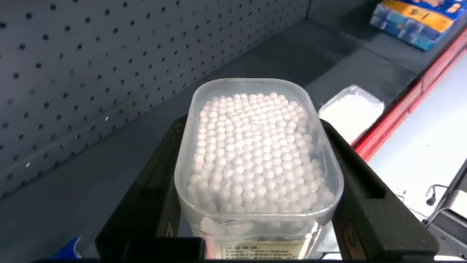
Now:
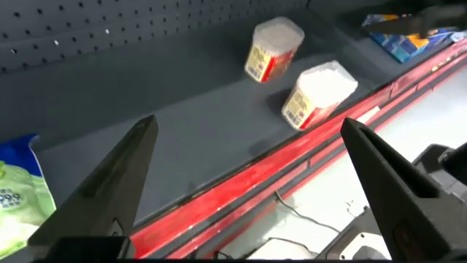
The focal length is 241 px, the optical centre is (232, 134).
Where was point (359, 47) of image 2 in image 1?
[373, 47]
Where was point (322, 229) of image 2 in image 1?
hidden
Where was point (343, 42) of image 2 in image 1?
[355, 47]
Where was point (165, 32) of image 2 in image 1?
[177, 90]
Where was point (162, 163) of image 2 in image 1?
hidden
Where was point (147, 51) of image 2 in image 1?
[165, 114]
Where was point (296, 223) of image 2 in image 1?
hidden
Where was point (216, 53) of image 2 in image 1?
hidden
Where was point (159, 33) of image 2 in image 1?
[172, 93]
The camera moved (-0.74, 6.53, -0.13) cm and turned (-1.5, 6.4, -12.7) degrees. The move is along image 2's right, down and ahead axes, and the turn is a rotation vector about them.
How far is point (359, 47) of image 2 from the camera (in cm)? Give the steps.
Same point in image 1: (373, 47)
Lens distortion: small
Without the rotation = (373, 47) rotated by (1.5, -6.4, 12.7) degrees = (355, 74)
Shift in y = 74 - 47 = 27 px
Pixels from centre = 74 - 134 = -60 px
Depth = (focal length * move down - pixels from centre * move ahead) / shift = (241 * 6.53 - (-60) * (-0.13)) / 27 = (1573.73 - 7.8) / 27 = 1565.93 / 27 = 58.0 cm
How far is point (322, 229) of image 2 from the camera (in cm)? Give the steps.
Same point in image 1: hidden, so can't triangulate
Estimated depth ~ 125.9 cm
